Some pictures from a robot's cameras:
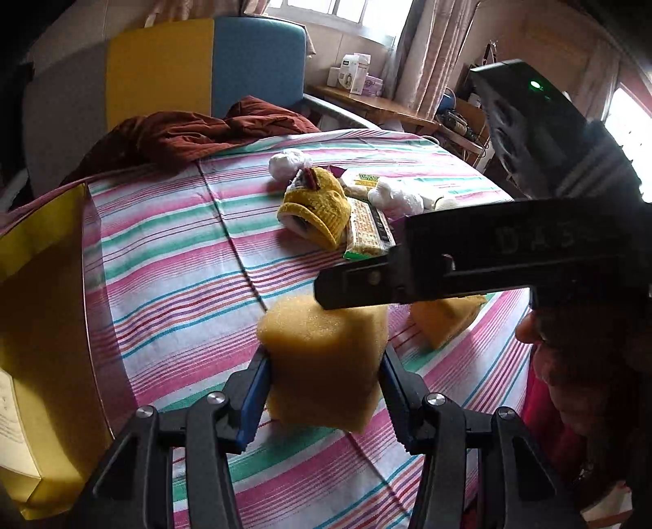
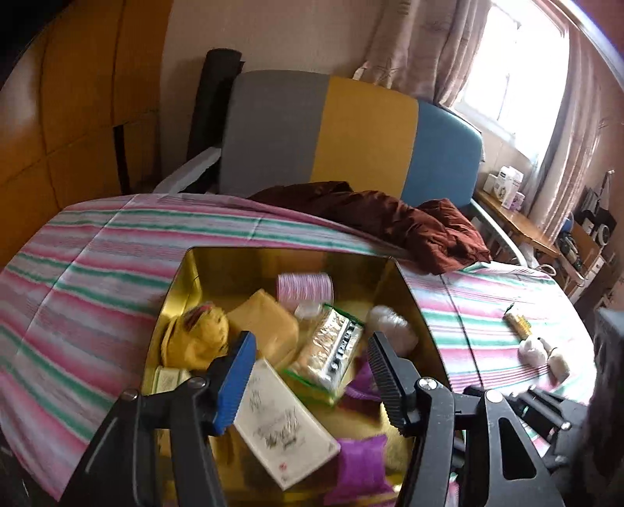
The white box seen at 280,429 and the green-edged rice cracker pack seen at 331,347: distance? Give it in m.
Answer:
0.110
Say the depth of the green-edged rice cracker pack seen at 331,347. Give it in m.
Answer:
0.238
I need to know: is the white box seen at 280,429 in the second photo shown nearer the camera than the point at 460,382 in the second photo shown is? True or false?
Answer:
True.
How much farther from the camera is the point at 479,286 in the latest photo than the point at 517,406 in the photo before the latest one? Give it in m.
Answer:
0.253
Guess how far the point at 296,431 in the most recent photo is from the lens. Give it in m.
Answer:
0.143
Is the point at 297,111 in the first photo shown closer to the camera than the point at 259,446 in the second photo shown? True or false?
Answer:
False.
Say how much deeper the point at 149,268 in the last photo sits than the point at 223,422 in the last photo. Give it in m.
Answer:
0.239
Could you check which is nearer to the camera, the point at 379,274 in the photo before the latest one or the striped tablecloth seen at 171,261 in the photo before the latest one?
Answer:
point at 379,274 in the photo before the latest one
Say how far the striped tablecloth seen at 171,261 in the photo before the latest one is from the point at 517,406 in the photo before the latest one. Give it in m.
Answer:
0.337
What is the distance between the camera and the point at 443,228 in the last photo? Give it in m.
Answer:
0.424
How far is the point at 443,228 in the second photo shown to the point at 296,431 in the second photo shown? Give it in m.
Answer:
0.444
